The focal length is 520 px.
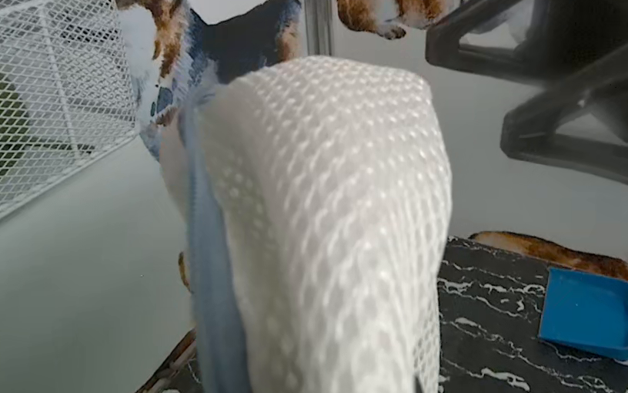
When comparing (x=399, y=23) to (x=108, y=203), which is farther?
(x=399, y=23)

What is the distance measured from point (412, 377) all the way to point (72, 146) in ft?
1.099

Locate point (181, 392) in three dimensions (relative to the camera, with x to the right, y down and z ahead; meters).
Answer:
(-0.139, 0.194, 0.633)

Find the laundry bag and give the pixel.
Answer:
[332, 200]

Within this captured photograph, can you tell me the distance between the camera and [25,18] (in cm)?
30.1

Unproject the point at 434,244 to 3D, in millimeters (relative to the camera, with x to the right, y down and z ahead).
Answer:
(23, 8, 96)

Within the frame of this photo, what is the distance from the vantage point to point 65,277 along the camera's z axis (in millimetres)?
537

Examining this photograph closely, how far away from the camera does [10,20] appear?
0.958ft

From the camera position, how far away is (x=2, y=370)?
0.506m

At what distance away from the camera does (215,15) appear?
2.014 ft

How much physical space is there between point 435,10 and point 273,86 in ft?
2.159

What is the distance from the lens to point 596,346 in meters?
0.592

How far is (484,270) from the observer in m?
0.732

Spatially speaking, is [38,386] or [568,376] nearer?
[38,386]

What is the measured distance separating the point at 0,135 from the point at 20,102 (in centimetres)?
2.2

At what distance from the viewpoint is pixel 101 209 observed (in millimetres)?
554

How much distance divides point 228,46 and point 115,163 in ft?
0.633
